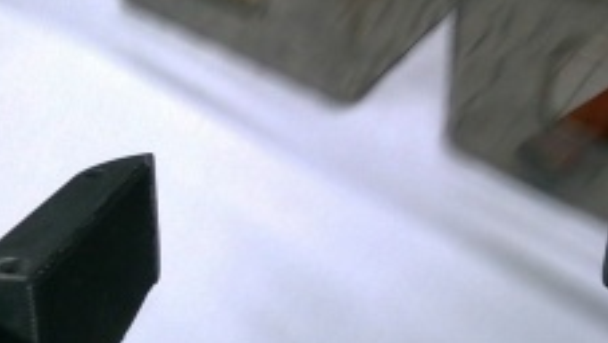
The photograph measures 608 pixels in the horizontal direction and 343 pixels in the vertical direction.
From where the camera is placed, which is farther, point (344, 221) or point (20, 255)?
point (344, 221)

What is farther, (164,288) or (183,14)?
(183,14)

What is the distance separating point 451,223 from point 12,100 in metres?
0.196

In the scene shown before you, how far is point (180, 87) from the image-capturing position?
0.812 feet

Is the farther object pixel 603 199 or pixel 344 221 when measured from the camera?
pixel 344 221

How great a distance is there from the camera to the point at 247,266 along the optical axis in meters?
0.185

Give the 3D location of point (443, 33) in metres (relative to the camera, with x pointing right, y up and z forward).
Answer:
(0.060, 0.060, 0.247)

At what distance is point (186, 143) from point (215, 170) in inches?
0.79

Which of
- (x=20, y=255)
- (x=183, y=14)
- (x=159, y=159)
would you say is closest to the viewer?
(x=20, y=255)

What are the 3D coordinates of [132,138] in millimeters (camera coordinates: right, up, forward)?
(-67, 13, 231)

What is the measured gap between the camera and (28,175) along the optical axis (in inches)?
8.93

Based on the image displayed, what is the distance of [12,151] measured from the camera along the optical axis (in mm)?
237

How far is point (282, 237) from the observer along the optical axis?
0.191 metres

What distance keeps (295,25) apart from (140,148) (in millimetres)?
77

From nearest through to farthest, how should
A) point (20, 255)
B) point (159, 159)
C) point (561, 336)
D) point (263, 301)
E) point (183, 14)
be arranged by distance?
point (20, 255)
point (561, 336)
point (263, 301)
point (159, 159)
point (183, 14)

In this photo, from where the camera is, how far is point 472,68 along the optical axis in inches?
6.82

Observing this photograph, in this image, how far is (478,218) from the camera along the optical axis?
0.184 metres

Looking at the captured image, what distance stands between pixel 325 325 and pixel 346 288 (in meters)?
0.013

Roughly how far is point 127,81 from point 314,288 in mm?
135

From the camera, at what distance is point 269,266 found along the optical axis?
7.25 inches

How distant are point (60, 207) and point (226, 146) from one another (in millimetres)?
143

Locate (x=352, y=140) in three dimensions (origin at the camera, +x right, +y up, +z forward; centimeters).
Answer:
(1.8, 1.1, 21.4)

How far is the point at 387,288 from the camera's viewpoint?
0.174 metres
